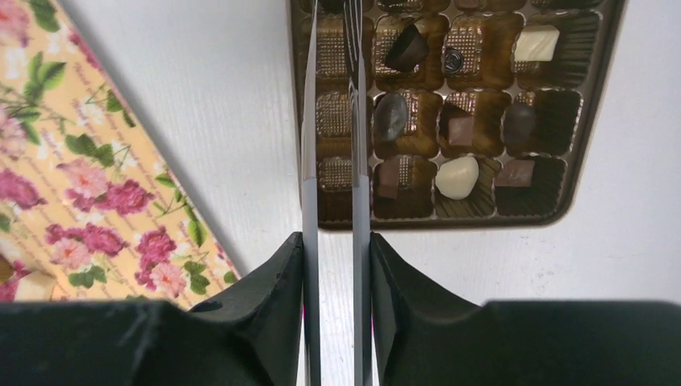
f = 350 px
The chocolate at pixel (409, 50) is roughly 2 cm across.
